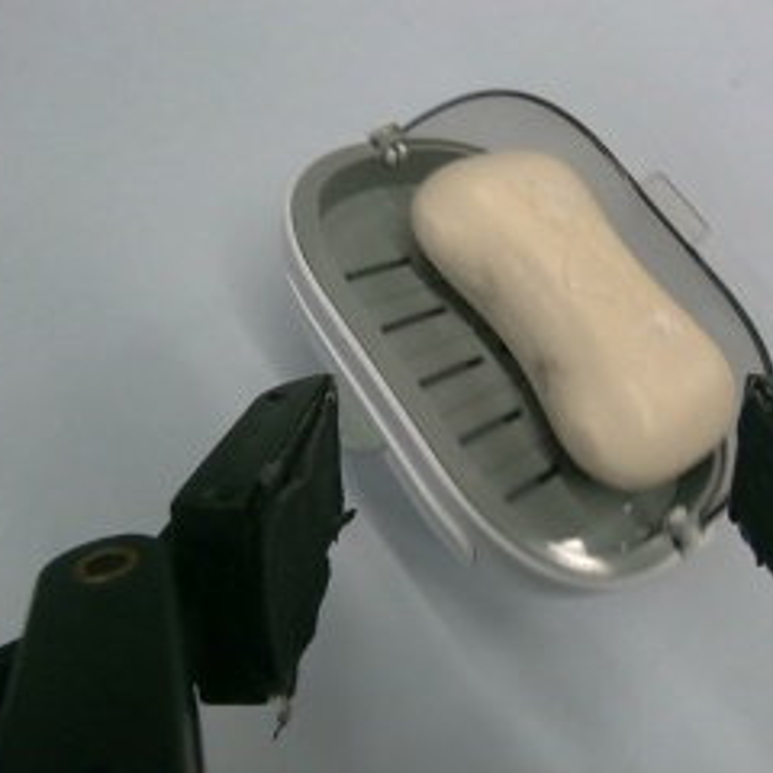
The physical width of the soap bar comes out to 4 centimetres.
Based on the photo, the length of the soap bar is estimated at 9 centimetres.
